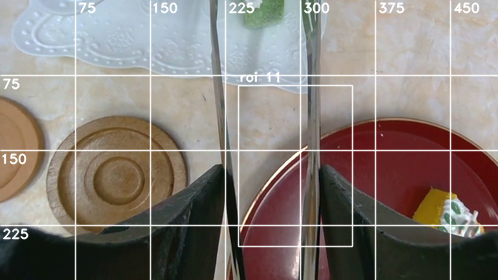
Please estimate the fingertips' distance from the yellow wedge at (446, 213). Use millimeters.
192 millimetres

